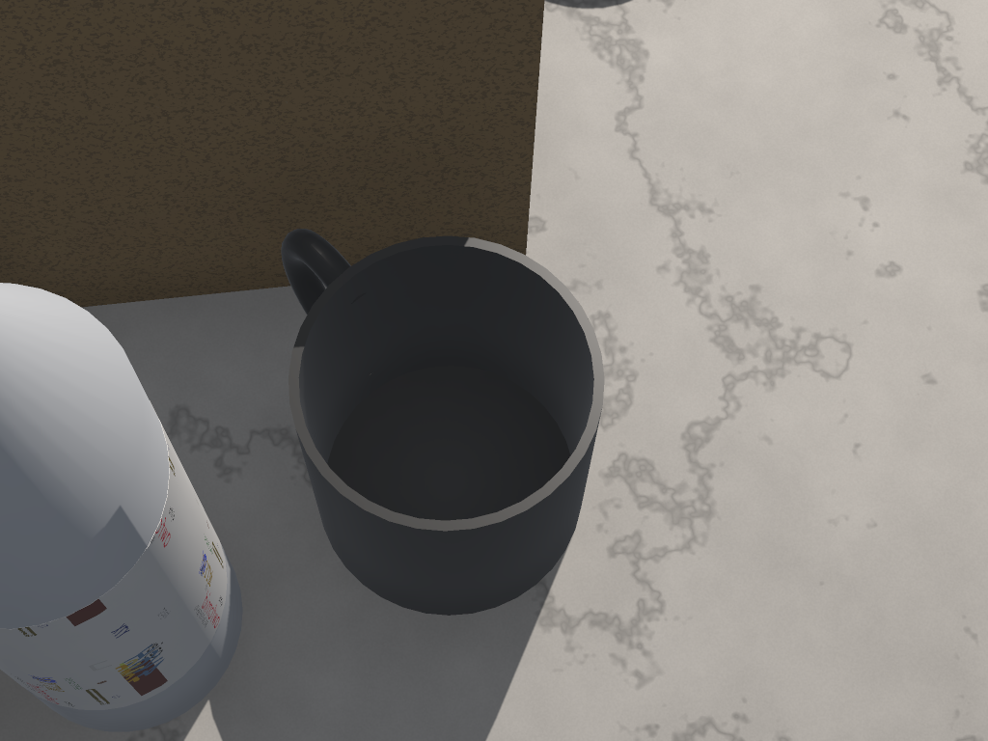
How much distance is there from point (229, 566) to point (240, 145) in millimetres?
135

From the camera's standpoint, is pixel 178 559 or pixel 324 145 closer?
pixel 178 559

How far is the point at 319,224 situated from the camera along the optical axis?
1.873 feet

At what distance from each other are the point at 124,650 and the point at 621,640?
0.580 ft

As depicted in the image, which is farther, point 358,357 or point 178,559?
point 358,357

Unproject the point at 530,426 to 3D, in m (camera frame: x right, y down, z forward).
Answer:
(0.013, 0.020, 0.591)

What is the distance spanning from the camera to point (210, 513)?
58.2 centimetres

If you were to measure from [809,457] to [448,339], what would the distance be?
132 millimetres

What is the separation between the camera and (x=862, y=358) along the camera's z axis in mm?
606

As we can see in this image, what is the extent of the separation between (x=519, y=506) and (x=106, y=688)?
131 mm

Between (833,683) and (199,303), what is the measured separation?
0.256 m

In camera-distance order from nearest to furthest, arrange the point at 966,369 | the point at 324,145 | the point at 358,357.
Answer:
the point at 324,145
the point at 358,357
the point at 966,369

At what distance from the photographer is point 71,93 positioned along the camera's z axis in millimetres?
478

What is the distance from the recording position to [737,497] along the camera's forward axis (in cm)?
58.7

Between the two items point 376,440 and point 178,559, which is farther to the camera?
point 376,440

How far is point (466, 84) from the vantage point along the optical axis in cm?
49.8

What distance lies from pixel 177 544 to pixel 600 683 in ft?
0.571

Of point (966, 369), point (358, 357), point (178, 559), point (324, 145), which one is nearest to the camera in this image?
point (178, 559)

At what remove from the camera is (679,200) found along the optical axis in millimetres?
628

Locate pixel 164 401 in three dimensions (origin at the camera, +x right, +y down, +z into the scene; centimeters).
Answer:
(-11.5, 1.1, 59.7)

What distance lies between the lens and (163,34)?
0.456m

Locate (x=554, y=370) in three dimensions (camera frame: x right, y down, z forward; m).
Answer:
(0.020, 0.000, 0.556)

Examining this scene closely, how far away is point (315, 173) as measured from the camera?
0.538 m
